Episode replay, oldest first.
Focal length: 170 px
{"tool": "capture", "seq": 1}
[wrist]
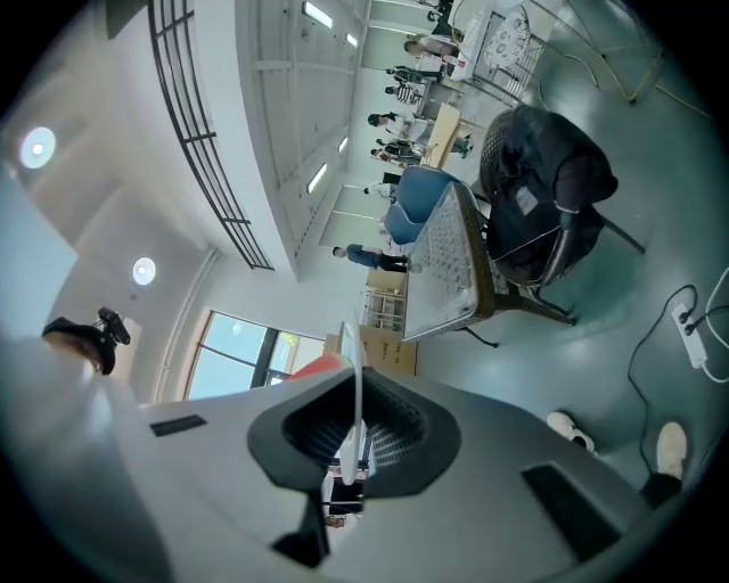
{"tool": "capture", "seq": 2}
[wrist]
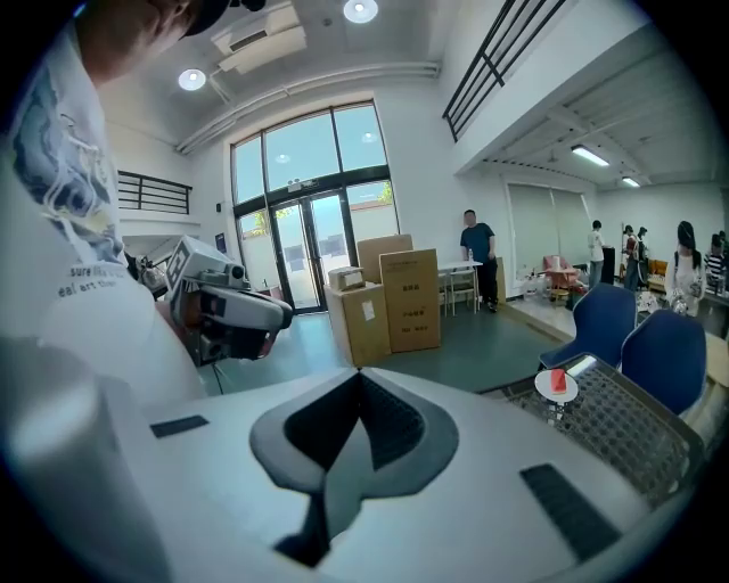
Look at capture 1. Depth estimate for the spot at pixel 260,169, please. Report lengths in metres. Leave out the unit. 1.64
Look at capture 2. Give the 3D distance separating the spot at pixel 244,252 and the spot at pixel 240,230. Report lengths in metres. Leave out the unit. 0.53
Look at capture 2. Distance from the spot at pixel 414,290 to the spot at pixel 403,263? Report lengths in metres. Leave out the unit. 0.30
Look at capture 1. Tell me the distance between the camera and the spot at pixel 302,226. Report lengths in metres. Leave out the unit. 4.13
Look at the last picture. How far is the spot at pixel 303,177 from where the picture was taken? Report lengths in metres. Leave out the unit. 3.08
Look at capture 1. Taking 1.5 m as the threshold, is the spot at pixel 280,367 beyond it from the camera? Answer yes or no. yes
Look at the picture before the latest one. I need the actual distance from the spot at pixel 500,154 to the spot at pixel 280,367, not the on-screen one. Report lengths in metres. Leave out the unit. 4.47
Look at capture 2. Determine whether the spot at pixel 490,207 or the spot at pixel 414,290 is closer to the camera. spot at pixel 414,290
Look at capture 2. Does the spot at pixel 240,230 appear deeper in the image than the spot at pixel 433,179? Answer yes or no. yes
